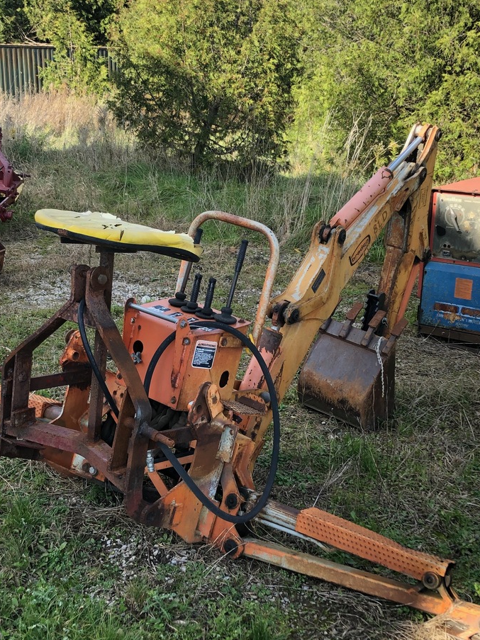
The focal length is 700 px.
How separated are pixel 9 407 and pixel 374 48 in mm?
9406

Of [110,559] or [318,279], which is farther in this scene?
[318,279]

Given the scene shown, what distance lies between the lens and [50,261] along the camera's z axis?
790 centimetres

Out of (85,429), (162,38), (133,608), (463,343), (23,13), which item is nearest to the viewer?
(133,608)

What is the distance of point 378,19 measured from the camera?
10.8m

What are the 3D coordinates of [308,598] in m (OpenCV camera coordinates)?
(0.29, 1.18, 2.93)

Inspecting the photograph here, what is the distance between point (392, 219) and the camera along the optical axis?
445cm

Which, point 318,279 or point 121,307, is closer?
point 318,279

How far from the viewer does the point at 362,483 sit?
12.7 ft

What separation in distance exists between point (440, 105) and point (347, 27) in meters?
2.56

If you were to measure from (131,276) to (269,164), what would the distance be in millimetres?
4261

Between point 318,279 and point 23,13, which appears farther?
point 23,13

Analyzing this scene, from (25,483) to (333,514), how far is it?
5.20 feet

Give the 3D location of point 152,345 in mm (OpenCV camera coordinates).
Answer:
(-392, 115, 3149)

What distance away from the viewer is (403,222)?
4.38 m

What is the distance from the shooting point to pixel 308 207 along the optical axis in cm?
916

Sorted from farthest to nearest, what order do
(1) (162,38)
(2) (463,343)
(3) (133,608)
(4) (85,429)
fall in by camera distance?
(1) (162,38)
(2) (463,343)
(4) (85,429)
(3) (133,608)

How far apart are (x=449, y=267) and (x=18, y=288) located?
13.6 ft

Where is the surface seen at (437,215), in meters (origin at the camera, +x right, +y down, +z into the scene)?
(1.69, -0.90, 6.00)

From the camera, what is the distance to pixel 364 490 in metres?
3.80

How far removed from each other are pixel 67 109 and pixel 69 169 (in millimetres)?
3753

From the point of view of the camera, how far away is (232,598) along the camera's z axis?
285 centimetres

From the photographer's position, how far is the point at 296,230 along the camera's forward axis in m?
8.76
